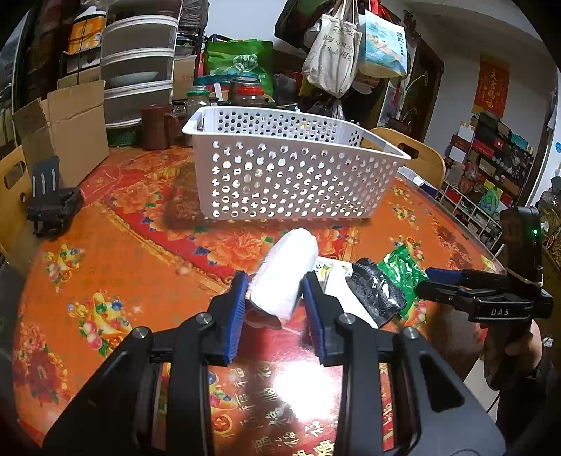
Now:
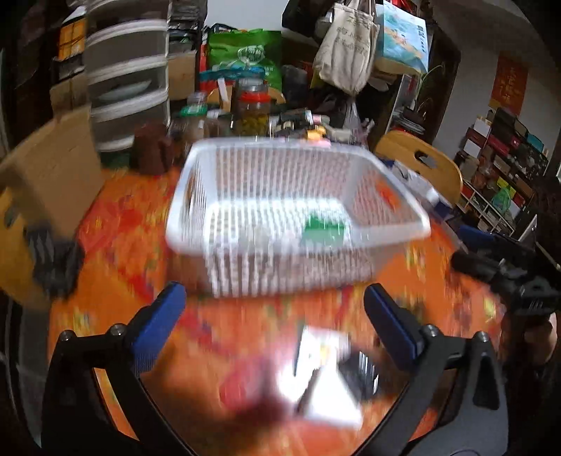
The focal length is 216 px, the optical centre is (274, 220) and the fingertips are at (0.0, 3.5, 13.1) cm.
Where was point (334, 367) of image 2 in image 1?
[342, 281]
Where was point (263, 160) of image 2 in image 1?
[260, 122]
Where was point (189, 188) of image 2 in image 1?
[199, 125]
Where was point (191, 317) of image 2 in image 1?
[186, 243]
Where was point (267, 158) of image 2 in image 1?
[264, 119]
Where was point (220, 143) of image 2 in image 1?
[223, 105]
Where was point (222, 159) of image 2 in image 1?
[224, 117]
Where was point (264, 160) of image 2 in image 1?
[260, 122]
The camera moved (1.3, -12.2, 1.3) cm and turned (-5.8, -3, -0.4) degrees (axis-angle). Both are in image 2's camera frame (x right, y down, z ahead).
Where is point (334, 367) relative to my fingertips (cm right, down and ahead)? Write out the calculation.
In image 1: (342, 281)
Lens distortion: too large to triangulate
Estimated depth ≈ 18.6 cm
Right of the camera ≈ 6.4 cm
Down from the camera ≈ 15.8 cm
From the fingertips = (right, down, depth) − fingertips = (6.4, 15.8, 18.6) − (0.0, 3.5, 13.1) = (6.4, 12.3, 5.5) cm
Would the fingertips close on that exact spot? no
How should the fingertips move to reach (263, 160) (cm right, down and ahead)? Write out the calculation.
In image 1: (260, 122)
Lens distortion: too large to triangulate
Estimated depth ≈ 34.8 cm
Right of the camera ≈ -1.8 cm
Down from the camera ≈ -10.0 cm
From the fingertips = (right, down, depth) − fingertips = (-1.8, -10.0, 34.8) − (0.0, 3.5, 13.1) = (-1.8, -13.5, 21.7) cm
Would the fingertips close on that exact spot? no
